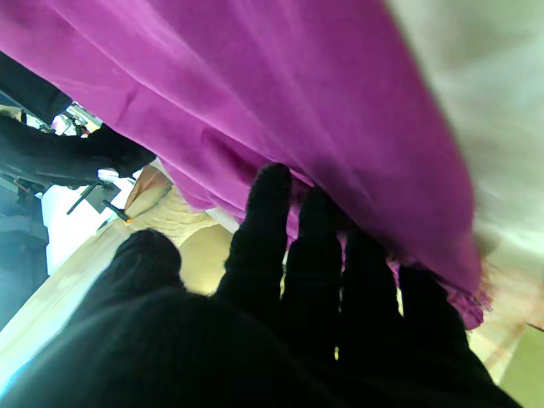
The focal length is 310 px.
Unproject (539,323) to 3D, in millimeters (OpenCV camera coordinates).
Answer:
(126, 57, 137)

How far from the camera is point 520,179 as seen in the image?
0.075 meters

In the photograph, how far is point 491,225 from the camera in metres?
0.099

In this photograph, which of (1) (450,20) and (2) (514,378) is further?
(2) (514,378)

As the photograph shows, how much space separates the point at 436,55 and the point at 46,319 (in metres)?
1.161

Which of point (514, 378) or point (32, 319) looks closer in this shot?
point (514, 378)

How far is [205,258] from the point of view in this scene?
2.832 feet

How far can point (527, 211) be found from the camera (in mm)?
81

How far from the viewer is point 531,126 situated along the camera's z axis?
6.2 centimetres

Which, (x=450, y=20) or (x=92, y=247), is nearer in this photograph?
(x=450, y=20)

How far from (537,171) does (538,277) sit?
0.059m

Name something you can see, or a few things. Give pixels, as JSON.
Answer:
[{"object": "cloth", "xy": [279, 114]}]

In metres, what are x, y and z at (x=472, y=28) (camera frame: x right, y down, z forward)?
(0.036, -0.032, 0.053)

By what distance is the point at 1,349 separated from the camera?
0.946m

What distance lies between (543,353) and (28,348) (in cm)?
115.2

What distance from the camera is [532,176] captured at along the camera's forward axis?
7.2 cm

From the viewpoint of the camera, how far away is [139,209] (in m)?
1.037
